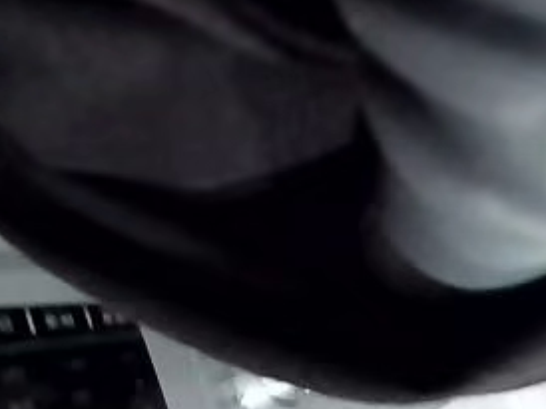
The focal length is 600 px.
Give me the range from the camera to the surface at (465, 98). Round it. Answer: 6 cm
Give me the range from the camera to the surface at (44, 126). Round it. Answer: 10 cm
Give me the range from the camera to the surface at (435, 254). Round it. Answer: 8 cm
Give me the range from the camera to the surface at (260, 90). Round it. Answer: 9 cm
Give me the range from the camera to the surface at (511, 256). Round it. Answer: 7 cm
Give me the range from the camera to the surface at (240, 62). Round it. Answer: 9 cm
